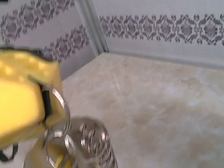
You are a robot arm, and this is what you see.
what is distance of the surface at (164, 133) to the camera
a) 69.4 cm
b) 47.6 cm
Answer: b
Tell me the distance between the camera and the surface at (22, 163).
a) 105.0 cm
b) 52.0 cm
Answer: b
Would the surface at (215, 69) be more than 100 cm from the camera in this shot?
a) No
b) Yes
Answer: a
Is the separation between the surface at (172, 139) and the camera under 23 cm?
a) Yes
b) No
Answer: b
Which one is more distant from the lens: the surface at (176, 14) or the surface at (67, 54)?
a) the surface at (176, 14)
b) the surface at (67, 54)
Answer: b
depth of the surface at (217, 141)
a) 42.6 cm
b) 84.3 cm
c) 10.9 cm
d) 21.5 cm
Answer: a
What's the distance between the surface at (172, 139) and the surface at (22, 163)?
a) 55.6 cm
b) 16.6 cm
c) 30.4 cm
d) 101.7 cm
Answer: c
